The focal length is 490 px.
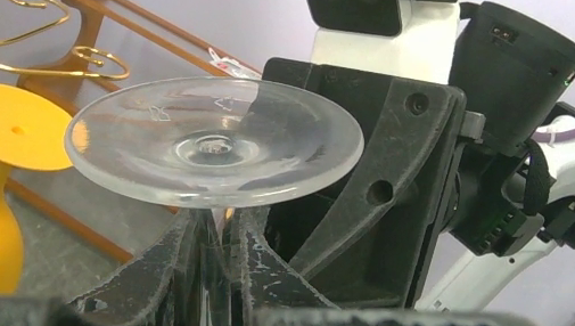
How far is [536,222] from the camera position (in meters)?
0.313

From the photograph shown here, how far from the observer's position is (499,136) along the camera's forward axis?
0.232 metres

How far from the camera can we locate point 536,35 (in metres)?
0.222

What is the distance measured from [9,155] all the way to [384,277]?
0.626 feet

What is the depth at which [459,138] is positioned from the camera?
182 mm

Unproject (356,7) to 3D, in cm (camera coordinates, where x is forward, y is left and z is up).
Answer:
(19.3, -2.6, 6.0)

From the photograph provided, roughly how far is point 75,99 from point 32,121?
0.495 m

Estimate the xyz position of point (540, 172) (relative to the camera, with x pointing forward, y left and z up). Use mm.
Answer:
(316, -154, -6)

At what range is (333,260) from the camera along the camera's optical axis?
153 mm

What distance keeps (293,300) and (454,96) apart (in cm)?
10.9

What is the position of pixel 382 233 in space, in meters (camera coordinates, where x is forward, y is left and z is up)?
(0.178, -0.033, -0.025)

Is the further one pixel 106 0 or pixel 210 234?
pixel 106 0

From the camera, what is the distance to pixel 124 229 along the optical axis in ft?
2.400

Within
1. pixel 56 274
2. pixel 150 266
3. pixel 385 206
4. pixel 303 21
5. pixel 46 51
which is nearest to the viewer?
pixel 150 266

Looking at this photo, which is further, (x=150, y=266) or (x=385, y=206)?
(x=385, y=206)

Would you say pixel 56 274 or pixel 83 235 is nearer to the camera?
pixel 56 274

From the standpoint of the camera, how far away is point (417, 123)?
16.6cm

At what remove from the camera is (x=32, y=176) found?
28.91 inches

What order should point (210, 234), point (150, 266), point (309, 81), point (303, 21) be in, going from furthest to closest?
point (303, 21) > point (309, 81) > point (210, 234) > point (150, 266)

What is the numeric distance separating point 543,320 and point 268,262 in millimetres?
859

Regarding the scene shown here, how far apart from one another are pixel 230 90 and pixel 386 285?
0.089 metres

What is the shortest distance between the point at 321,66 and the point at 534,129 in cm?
10.9

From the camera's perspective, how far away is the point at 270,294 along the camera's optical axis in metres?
0.083
